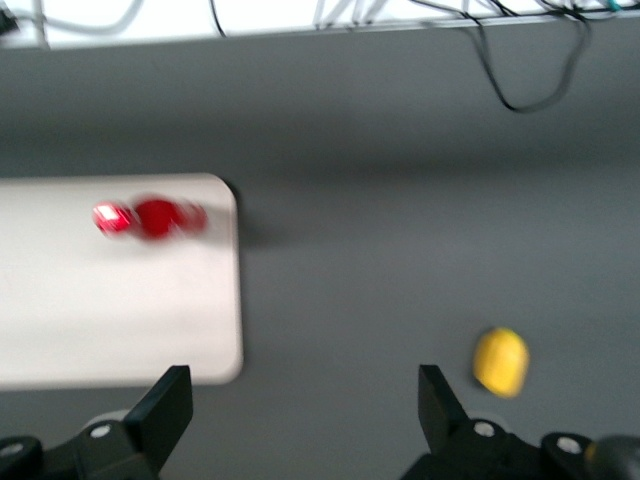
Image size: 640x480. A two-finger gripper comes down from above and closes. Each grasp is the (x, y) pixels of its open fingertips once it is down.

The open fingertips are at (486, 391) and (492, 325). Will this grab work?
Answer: Yes

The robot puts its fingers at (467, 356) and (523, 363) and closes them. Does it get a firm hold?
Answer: Yes

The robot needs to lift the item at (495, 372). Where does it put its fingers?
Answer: [[464, 351], [526, 366]]

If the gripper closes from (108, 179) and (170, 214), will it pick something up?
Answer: No

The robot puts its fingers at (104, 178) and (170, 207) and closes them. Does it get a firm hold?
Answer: No

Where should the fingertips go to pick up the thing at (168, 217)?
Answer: [[136, 246], [138, 196]]

